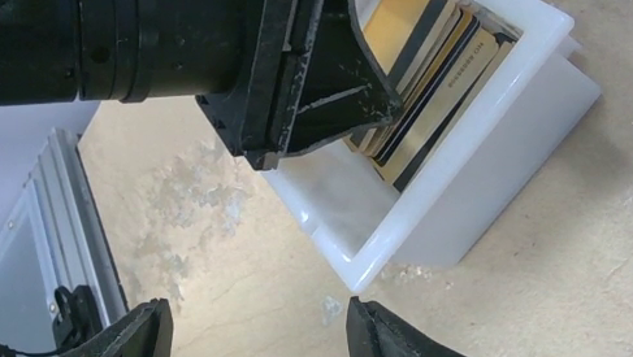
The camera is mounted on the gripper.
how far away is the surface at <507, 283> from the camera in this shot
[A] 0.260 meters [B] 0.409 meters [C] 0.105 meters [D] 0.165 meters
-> A
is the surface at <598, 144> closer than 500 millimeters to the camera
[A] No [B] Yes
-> B
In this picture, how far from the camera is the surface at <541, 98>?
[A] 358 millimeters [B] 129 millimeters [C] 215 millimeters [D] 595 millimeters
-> C
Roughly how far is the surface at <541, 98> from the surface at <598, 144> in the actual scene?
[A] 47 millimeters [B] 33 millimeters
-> A
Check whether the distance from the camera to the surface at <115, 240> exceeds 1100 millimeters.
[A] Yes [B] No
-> B
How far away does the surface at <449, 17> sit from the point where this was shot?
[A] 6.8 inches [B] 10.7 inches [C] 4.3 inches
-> B
